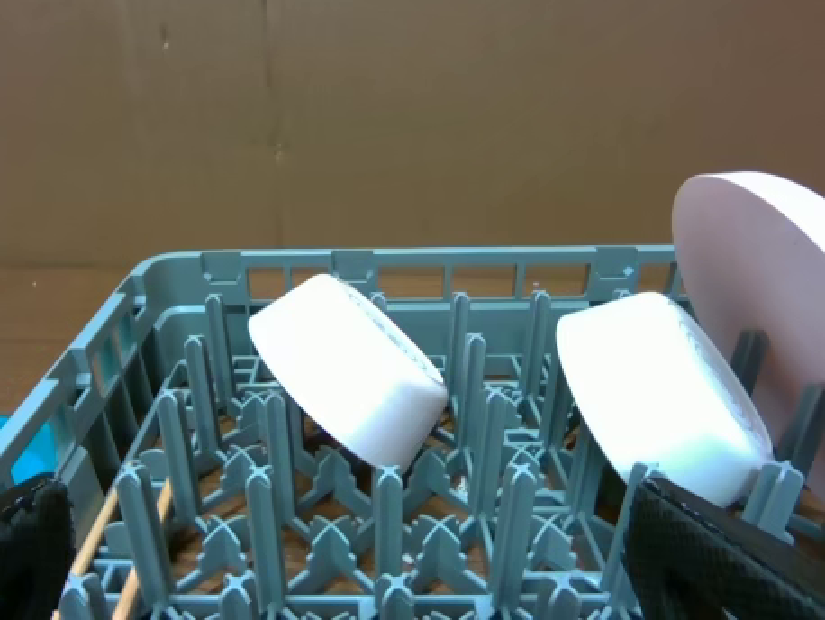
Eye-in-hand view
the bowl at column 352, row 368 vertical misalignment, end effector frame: 73 millimetres down
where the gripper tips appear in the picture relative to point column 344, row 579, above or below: above
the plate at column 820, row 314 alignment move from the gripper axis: 180 millimetres to the right, 29 millimetres down
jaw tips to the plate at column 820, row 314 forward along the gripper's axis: 128 millimetres
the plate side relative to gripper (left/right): right
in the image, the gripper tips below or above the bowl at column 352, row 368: below
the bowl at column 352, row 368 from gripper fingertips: 175 millimetres
